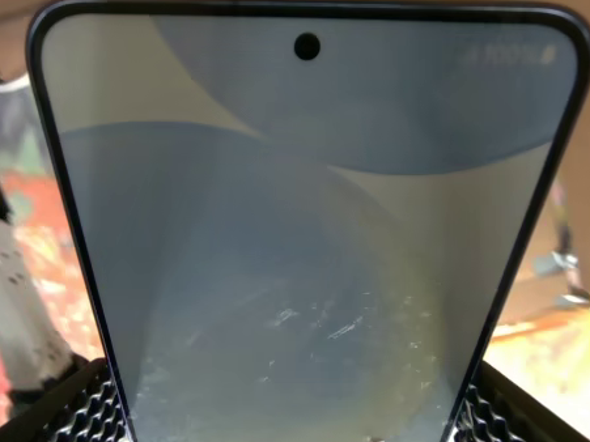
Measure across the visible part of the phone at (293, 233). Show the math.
Real size ≈ 7.7 cm
Endpoints: (71, 232), (527, 236)
Size in the image = sqrt((527 - 71)^2 + (236 - 232)^2) = 456 px
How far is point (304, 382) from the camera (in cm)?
8.9
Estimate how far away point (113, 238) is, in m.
0.07
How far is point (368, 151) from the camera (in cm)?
6.4
